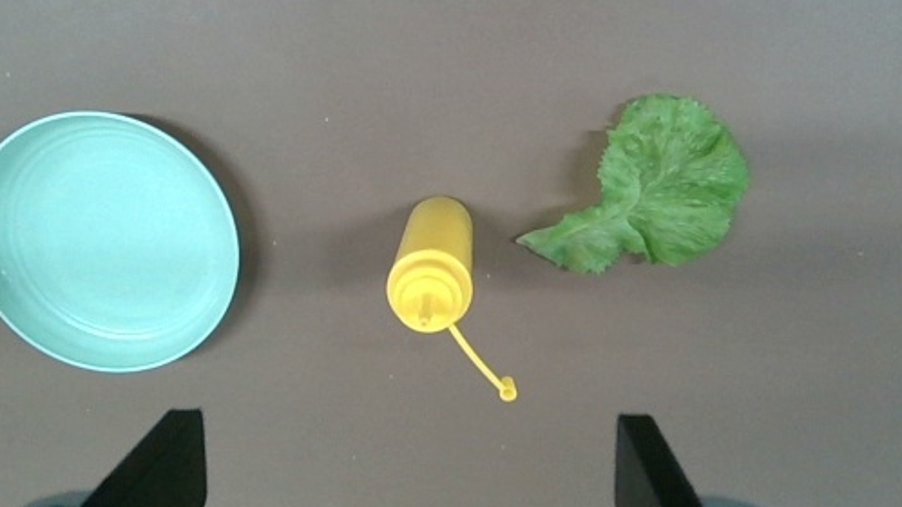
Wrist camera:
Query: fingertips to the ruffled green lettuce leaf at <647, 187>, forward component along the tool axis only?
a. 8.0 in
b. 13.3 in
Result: b. 13.3 in
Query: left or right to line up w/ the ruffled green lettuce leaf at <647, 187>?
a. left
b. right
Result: b. right
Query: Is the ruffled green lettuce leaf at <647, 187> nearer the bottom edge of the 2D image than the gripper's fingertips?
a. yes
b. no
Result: b. no
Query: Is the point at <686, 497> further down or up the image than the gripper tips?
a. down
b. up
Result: a. down
